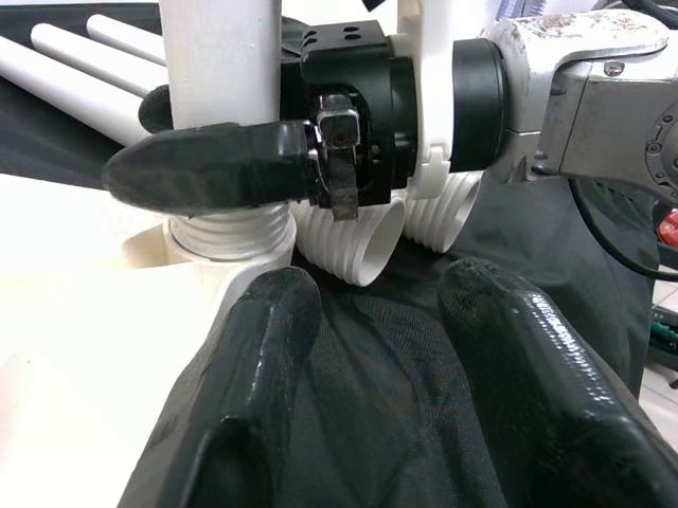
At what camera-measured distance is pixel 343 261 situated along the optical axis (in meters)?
0.205

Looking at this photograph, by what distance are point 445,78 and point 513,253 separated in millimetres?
185

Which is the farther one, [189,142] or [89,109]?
[89,109]

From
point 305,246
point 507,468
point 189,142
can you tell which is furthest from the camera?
point 305,246

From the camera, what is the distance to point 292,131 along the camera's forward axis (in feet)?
0.408

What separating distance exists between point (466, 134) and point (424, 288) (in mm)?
110

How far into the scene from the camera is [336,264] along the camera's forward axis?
0.208 metres

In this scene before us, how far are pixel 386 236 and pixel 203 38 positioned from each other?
124 mm

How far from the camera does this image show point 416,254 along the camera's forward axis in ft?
0.851

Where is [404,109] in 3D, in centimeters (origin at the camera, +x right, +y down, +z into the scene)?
(1.9, -4.3, 13.0)

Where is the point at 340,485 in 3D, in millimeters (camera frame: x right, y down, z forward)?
(0, 79, 147)

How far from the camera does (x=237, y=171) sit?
12.4cm

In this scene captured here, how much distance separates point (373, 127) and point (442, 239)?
0.128 metres

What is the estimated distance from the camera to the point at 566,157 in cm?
15.2

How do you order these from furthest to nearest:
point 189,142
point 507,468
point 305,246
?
point 305,246
point 189,142
point 507,468

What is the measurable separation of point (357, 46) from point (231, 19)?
0.037m

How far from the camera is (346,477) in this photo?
15.0 centimetres

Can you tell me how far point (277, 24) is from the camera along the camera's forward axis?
5.19 inches

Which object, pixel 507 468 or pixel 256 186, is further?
pixel 256 186

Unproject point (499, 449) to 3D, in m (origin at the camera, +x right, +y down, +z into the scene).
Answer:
(0.025, 0.031, 0.069)

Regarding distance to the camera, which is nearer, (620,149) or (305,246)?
(620,149)

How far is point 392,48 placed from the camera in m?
0.133

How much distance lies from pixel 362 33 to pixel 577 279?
0.717 ft
